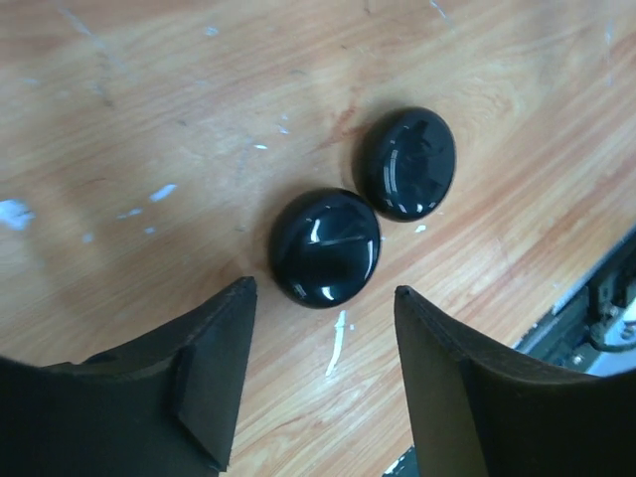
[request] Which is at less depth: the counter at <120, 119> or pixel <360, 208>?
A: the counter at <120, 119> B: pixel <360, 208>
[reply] A: the counter at <120, 119>
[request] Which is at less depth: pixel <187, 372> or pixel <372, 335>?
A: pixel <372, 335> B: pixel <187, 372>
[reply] B: pixel <187, 372>
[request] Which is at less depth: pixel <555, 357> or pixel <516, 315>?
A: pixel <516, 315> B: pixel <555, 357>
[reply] A: pixel <516, 315>
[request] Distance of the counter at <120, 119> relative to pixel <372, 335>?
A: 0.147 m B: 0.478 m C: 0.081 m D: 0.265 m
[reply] A: 0.147 m
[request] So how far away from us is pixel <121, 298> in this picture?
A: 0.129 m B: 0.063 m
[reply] A: 0.129 m
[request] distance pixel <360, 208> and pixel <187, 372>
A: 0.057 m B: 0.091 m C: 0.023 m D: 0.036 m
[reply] B: 0.091 m
